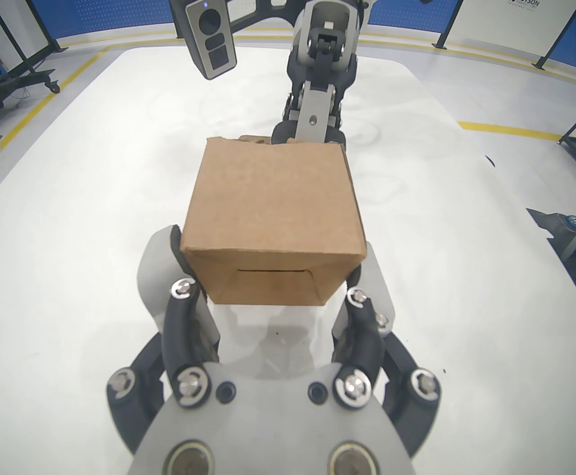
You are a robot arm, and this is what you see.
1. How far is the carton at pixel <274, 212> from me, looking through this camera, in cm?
roughly 9.9 cm
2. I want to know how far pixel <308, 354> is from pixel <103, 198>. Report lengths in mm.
roughly 234 mm
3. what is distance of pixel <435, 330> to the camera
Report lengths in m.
roughly 0.153 m
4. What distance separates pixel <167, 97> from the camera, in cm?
roughly 31.3 cm
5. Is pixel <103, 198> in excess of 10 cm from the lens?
yes
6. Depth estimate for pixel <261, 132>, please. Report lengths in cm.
roughly 27.5 cm
